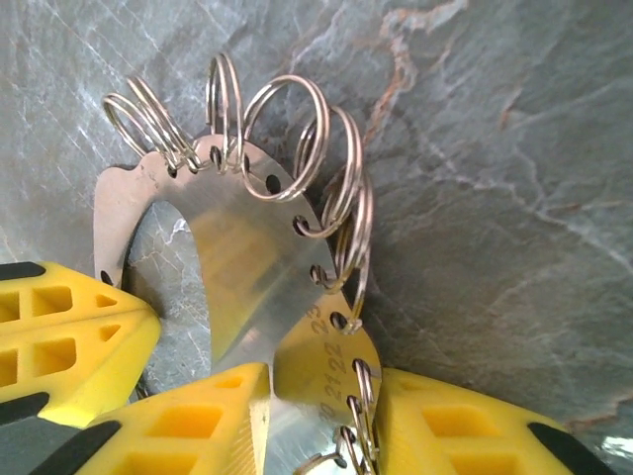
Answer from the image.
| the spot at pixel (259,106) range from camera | 0.08 metres |
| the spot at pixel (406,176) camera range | 0.07 metres |
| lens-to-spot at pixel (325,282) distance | 0.07 metres |
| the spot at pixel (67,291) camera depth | 0.12 metres |
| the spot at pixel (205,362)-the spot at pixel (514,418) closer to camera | the spot at pixel (514,418) |
